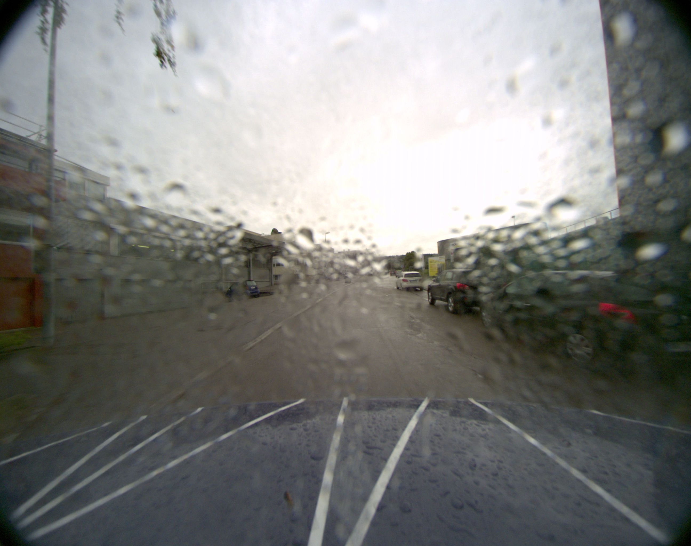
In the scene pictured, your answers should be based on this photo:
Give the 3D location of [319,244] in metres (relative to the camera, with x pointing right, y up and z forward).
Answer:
(-6.87, 8.07, 61.70)

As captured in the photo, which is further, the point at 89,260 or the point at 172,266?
the point at 172,266

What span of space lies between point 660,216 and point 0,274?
2744 centimetres

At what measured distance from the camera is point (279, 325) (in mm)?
7957

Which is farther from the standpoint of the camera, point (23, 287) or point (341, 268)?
point (341, 268)

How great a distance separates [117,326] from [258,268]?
23.1 metres

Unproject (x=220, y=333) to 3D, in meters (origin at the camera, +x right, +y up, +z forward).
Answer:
(-3.59, -1.63, 6.87)

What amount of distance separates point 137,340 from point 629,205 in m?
17.5

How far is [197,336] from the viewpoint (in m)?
6.61

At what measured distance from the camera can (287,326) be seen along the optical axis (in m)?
7.91

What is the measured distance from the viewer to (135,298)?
57.6 feet

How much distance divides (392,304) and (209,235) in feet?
61.9

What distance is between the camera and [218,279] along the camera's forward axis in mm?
24588

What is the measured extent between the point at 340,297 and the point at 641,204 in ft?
47.0

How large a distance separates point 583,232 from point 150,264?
30767mm

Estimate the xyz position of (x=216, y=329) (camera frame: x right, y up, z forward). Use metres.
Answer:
(-4.07, -1.70, 7.58)

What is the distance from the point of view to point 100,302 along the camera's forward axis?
15.5 metres

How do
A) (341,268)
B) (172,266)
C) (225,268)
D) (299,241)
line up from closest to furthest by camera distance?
1. (172,266)
2. (225,268)
3. (299,241)
4. (341,268)

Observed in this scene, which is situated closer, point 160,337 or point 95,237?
point 160,337

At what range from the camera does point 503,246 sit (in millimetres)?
46139

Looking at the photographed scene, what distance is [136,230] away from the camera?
17543 mm

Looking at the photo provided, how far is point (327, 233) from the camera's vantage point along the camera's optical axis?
129 ft

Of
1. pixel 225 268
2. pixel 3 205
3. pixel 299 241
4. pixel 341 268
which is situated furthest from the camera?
pixel 341 268
